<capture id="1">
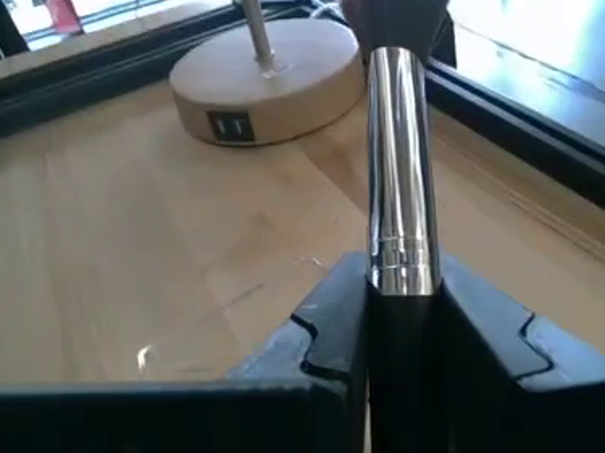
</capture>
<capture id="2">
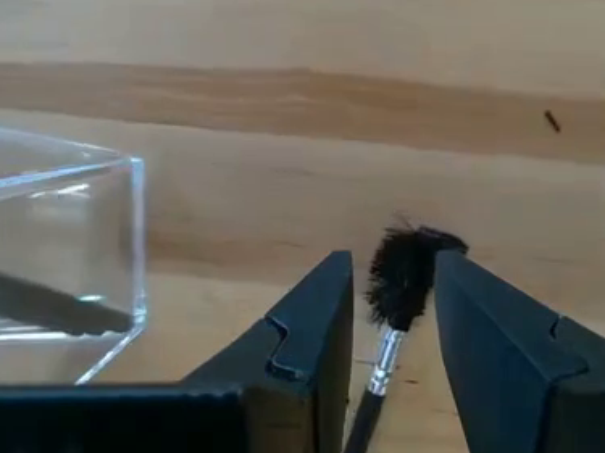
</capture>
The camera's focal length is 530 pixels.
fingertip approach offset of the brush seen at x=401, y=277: 3 cm
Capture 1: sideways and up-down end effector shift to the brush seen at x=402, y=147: left 0 cm, then up 3 cm
